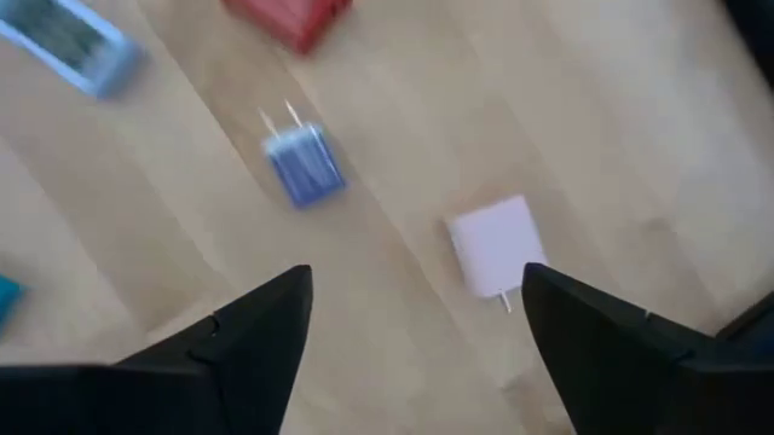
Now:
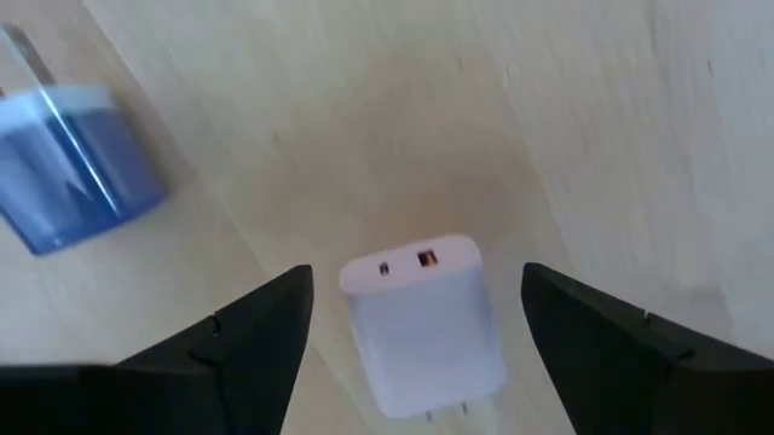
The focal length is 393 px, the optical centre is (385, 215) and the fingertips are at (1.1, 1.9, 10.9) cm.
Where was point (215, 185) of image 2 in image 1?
[371, 179]
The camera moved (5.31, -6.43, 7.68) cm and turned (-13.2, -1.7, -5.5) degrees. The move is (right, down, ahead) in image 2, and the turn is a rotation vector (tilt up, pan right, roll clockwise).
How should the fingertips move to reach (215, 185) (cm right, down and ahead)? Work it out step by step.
In image 1: (371, 179)
Lens distortion: small
Corrected for the turn = (371, 179) rotated by (13.2, 1.7, 5.5) degrees = (390, 83)
Shift in x = 390 - 215 = 175 px
Pixels from centre = 390 - 385 = 5 px
Depth = (focal length * move right - pixels from centre * move ahead) / shift = (393 * 5.31 - 5 * 7.68) / 175 = (2086.83 - 38.4) / 175 = 2048.43 / 175 = 11.7 cm
Right of the camera = (x - centre x) * depth / focal length = (215 - 385) * 11.7 / 393 = -5.1 cm
Down from the camera = (y - centre y) * depth / focal length = (185 - 215) * 11.7 / 393 = -0.9 cm
Offset = (right, down, depth) - fingertips = (-5.1, -0.9, 11.7) - (1.1, 1.9, 10.9) = (-6.2, -2.8, 0.8) cm
Between the fingers? no
